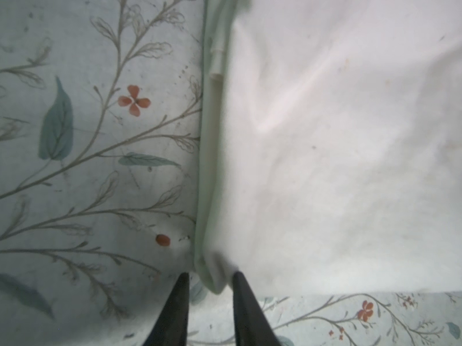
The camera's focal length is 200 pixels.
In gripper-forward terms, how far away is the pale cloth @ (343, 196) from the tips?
Around 3.3 cm to go.
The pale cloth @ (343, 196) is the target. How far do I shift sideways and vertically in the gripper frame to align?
You'd move 7.8 cm right and 2.6 cm up.
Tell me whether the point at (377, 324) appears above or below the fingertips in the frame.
In the frame, the point at (377, 324) is below the fingertips.
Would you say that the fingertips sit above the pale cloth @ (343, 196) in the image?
No.
